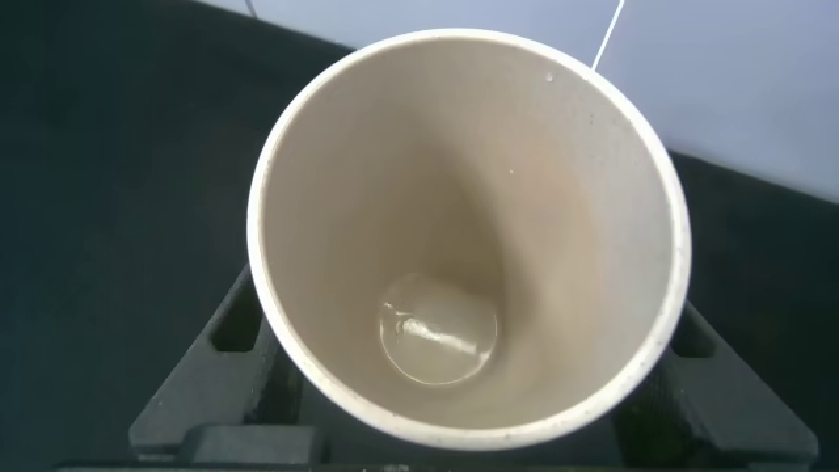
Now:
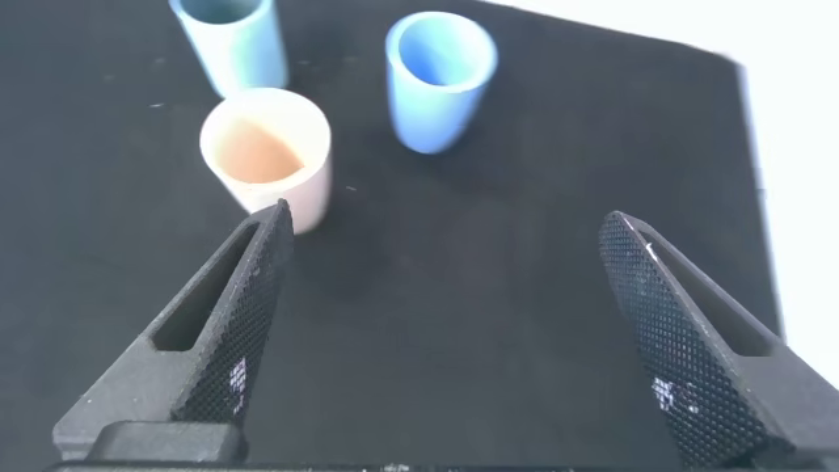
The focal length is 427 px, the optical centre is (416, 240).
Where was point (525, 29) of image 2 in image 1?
[714, 191]
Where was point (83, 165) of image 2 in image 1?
[217, 295]
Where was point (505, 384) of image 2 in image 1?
out of view
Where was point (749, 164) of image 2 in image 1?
out of view
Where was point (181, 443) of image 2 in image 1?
on the gripper
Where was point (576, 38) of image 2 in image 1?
[783, 211]
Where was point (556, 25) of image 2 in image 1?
[757, 190]
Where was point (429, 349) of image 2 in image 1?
out of view
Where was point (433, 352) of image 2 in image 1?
out of view
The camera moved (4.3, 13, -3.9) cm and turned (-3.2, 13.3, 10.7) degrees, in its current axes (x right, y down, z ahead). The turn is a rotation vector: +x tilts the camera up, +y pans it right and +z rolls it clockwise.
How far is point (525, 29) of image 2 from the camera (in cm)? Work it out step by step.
In image 1: (714, 191)
Lens distortion: small
Without the rotation = (714, 191) rotated by (3.2, -13.3, -10.7) degrees = (574, 134)
Parallax in y = 134 - 29 = 105 px
Pixels from centre = 134 - 240 = -106 px
Depth = (focal length × move down - pixels from centre × move ahead) / parallax = (427 × 13 - (-106) × (-3.9)) / 105 = (5551 - 413.4) / 105 = 5137.6 / 105 = 48.9 cm
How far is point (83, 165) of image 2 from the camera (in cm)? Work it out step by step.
In image 1: (217, 295)
Lens distortion: small
Without the rotation = (217, 295) rotated by (3.2, -13.3, -10.7) degrees = (97, 328)
Parallax in y = 328 - 165 = 163 px
Pixels from centre = 328 - 240 = 88 px
Depth = (focal length × move down - pixels from centre × move ahead) / parallax = (427 × 13 - 88 × (-3.9)) / 163 = (5551 - (-343.2)) / 163 = 5894.2 / 163 = 36.2 cm
